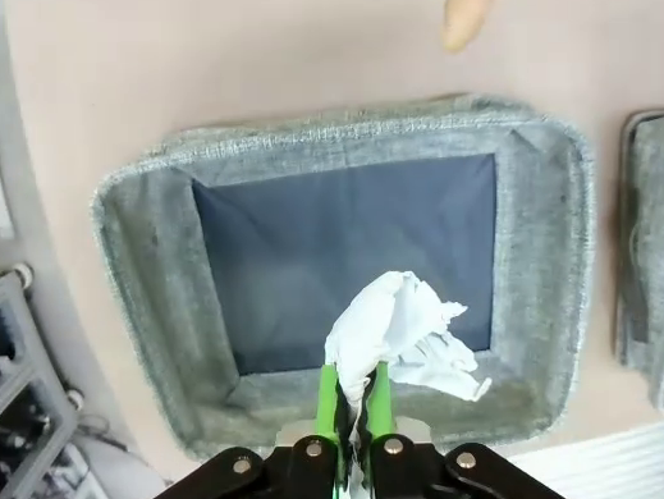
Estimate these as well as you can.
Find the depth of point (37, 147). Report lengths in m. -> ~0.313 m
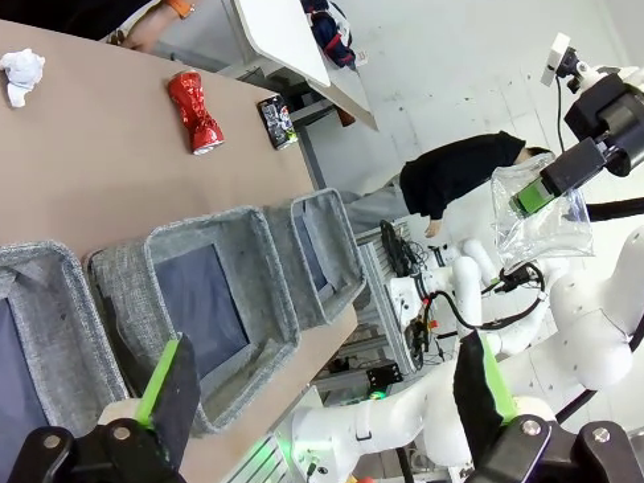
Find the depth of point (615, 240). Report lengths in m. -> ~3.115 m
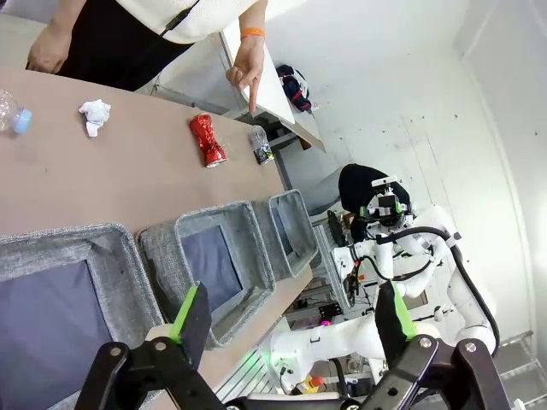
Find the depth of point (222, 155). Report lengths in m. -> ~0.722 m
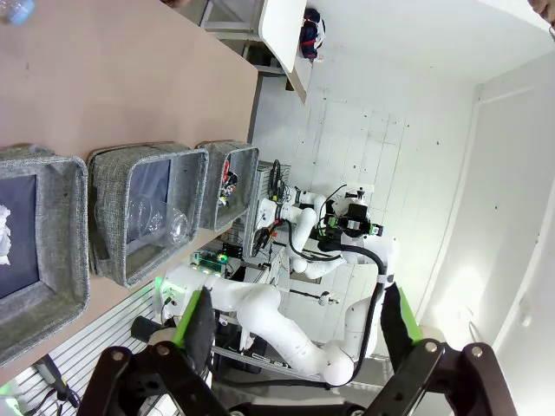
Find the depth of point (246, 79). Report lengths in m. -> ~0.971 m
